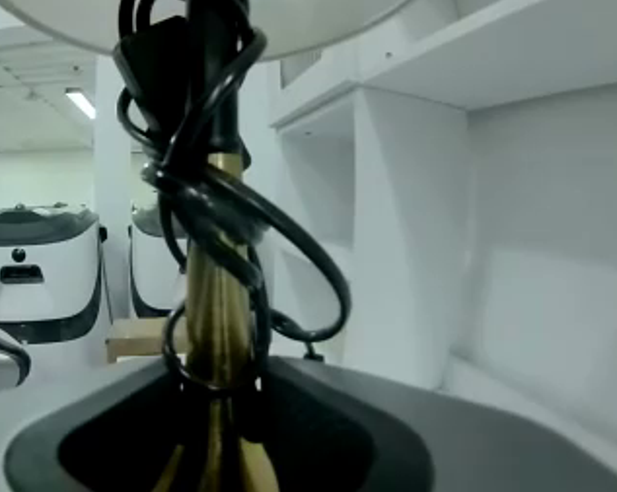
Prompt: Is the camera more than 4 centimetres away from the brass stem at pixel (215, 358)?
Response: Yep

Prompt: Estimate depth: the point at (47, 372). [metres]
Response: 0.805 metres

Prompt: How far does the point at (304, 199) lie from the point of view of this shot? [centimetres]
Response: 64.4 centimetres

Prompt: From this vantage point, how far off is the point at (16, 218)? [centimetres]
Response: 70.0 centimetres

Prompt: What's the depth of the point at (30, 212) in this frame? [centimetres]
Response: 74.6 centimetres

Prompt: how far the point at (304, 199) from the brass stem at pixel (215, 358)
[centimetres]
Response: 57.0 centimetres

